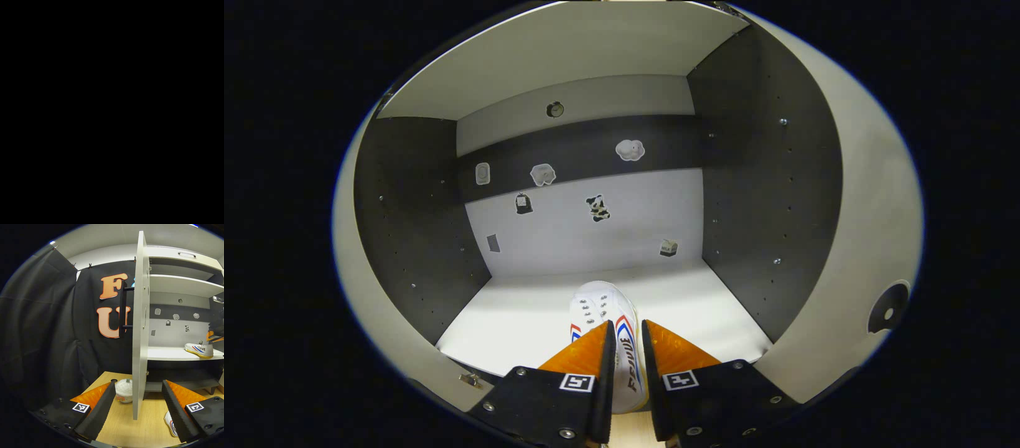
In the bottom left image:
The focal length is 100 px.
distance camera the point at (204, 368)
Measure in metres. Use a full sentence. In this image, the depth of the point at (204, 368) is roughly 0.477 metres.
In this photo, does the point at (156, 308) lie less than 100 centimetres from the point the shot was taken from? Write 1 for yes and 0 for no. 1
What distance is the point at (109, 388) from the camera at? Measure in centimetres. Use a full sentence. In camera coordinates, the point at (109, 388) has a depth of 13.1 centimetres.
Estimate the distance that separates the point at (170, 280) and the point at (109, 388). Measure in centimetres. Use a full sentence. Measured point to point, the point at (170, 280) and the point at (109, 388) are 58.3 centimetres apart.
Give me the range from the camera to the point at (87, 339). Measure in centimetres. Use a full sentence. The depth of the point at (87, 339) is 106.2 centimetres.
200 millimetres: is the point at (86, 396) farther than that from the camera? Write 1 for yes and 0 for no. 0
